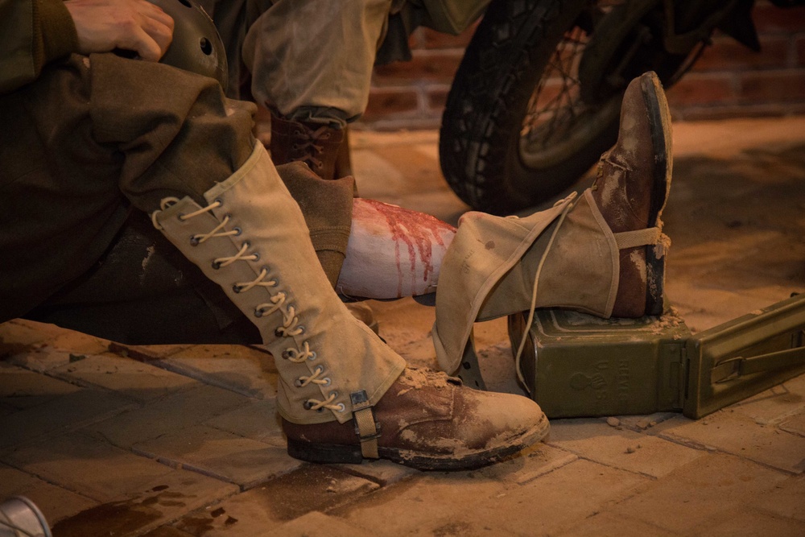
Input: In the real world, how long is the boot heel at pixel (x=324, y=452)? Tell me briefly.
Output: That's around 0.09 m.
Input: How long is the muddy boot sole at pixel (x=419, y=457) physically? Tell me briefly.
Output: It measures roughly 0.29 m.
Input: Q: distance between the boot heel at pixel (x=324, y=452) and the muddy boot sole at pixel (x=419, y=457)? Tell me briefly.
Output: It's about 0.11 m.
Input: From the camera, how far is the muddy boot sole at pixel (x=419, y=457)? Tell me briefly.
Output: About 1.67 m from the camera.
